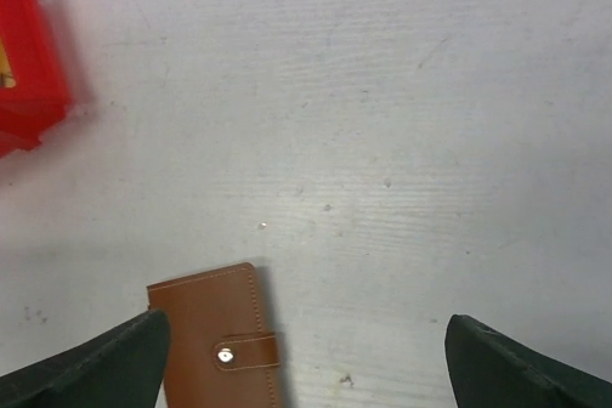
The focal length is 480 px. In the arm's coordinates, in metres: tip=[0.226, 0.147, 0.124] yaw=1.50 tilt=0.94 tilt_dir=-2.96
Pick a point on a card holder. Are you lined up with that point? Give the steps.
Card holder: at (219, 356)
Going straight down, the gripper lands at: (381, 302)
Offset right in the picture ≈ -0.092 m
Offset up in the picture ≈ -0.034 m
Picture right, in the arm's axes = (cos(yaw), sin(yaw)) = (cos(1.50), sin(1.50)) = (0.071, 0.997)
Picture up, in the arm's axes = (-sin(yaw), cos(yaw)) = (-0.997, 0.071)
Move = offset right · picture right + offset up · picture up = -0.092 · (0.071, 0.997) + (-0.034) · (-0.997, 0.071) = (0.027, -0.094) m
Goal = tip + move = (0.226, 0.147) + (0.027, -0.094) = (0.253, 0.053) m
Distance to move = √(0.027² + (-0.094)²) = 0.098 m
Lined up (within 0.02 m)? 0.098 ≥ 0.02, so no
